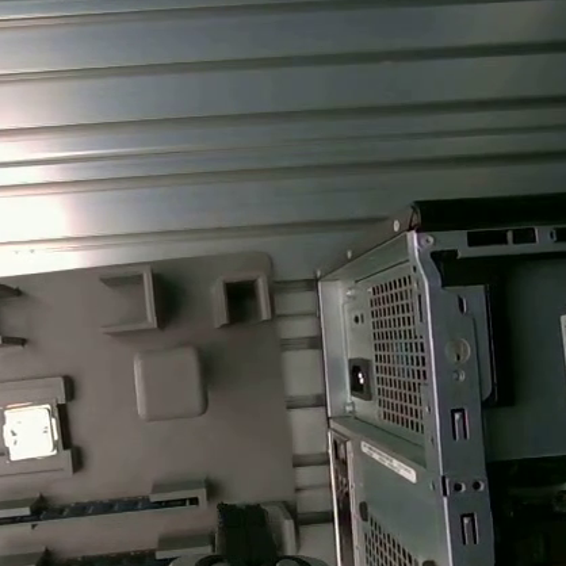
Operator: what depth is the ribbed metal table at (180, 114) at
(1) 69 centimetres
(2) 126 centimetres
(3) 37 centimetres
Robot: 3
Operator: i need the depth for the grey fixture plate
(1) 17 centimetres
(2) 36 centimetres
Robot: 2
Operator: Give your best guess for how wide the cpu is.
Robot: 4 centimetres
